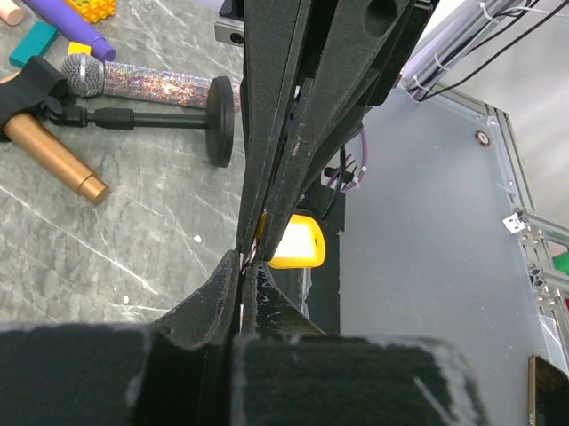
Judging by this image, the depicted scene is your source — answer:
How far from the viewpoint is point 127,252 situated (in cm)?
40.8

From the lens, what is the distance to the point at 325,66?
106 mm

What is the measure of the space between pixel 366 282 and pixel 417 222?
6.36 inches

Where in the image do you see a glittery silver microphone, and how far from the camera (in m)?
(146,84), 0.478 m

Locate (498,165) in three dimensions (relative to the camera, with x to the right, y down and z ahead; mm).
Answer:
(439, -98, 813)

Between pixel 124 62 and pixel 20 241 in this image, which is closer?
pixel 20 241

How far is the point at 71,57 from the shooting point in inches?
16.99

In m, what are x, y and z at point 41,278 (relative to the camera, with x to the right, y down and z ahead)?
(-0.239, 0.064, 0.361)

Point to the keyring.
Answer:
(242, 307)

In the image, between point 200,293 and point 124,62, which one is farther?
point 124,62

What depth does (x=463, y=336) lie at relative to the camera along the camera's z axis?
0.561m

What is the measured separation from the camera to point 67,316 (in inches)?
14.03

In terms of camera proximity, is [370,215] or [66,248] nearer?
[66,248]

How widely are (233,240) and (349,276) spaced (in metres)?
0.165

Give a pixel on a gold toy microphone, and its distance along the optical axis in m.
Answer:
(20,133), 0.383 m

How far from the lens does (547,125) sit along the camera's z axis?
1101 millimetres

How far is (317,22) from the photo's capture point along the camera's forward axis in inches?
4.21

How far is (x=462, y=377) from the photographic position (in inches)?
1.31

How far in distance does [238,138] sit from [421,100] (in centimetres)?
43.8

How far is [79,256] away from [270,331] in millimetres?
374

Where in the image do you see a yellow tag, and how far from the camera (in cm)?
[297, 241], 15.3 cm
